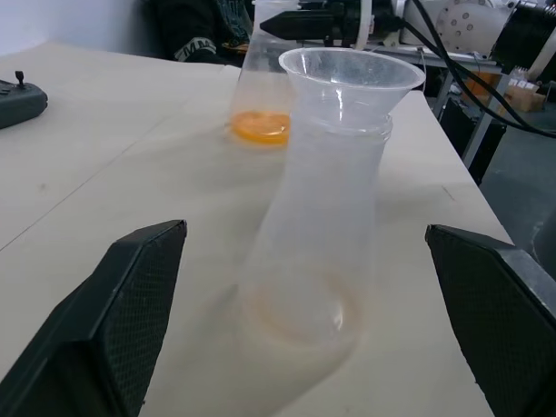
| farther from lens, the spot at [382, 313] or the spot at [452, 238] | spot at [382, 313] |
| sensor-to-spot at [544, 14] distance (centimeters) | 30.3 |
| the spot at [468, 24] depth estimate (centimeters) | 33.1 |
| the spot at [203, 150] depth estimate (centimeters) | 39.2 |
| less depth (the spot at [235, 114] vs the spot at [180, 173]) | spot at [180, 173] |
